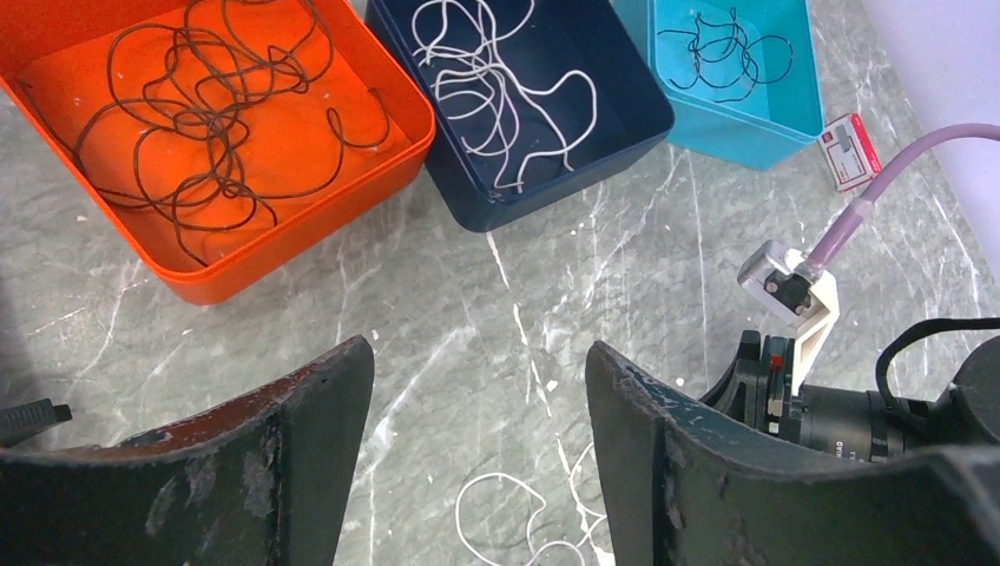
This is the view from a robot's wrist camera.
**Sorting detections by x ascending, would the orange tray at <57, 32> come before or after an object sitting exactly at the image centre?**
Before.

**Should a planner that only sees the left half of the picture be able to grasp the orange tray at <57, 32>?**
Yes.

